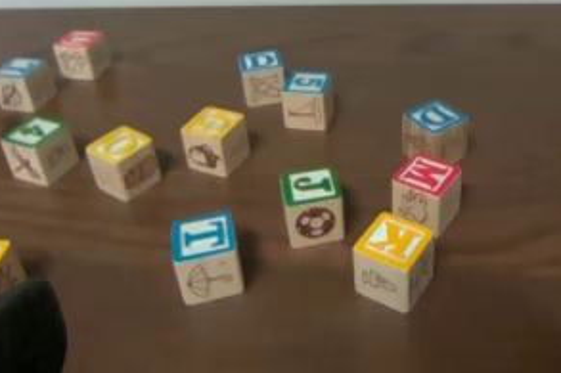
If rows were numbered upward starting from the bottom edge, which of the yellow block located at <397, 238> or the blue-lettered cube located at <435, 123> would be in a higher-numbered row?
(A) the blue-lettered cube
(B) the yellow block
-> (A)
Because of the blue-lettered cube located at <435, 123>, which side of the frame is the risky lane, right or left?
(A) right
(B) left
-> (A)
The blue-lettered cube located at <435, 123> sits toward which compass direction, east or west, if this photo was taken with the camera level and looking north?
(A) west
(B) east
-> (B)
